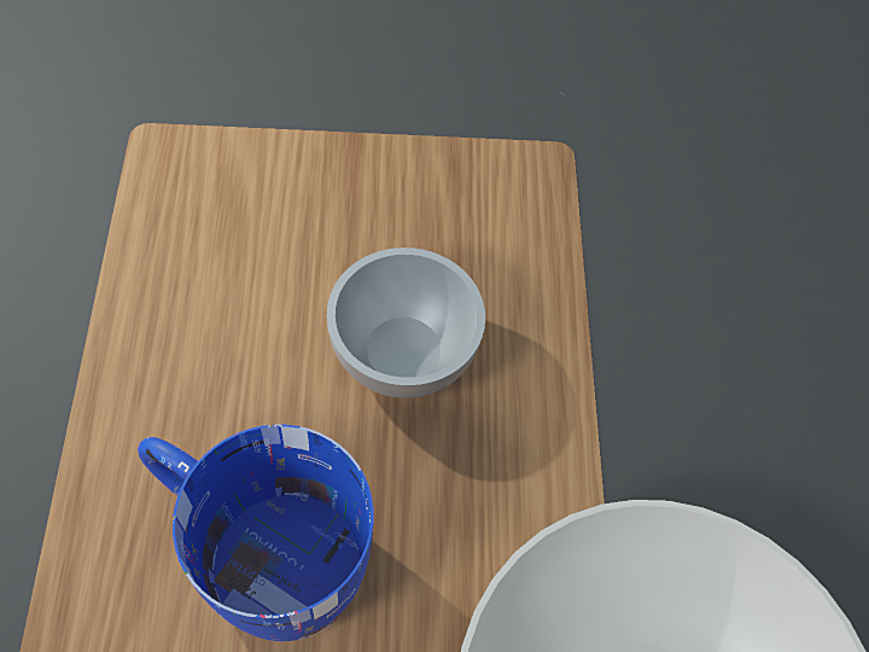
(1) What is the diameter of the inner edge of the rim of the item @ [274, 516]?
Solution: 82 millimeters
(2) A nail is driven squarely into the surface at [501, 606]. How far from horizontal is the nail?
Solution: 27 degrees
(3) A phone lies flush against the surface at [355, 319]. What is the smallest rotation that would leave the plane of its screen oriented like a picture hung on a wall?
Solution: 33 degrees
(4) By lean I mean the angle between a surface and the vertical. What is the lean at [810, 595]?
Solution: 18 degrees
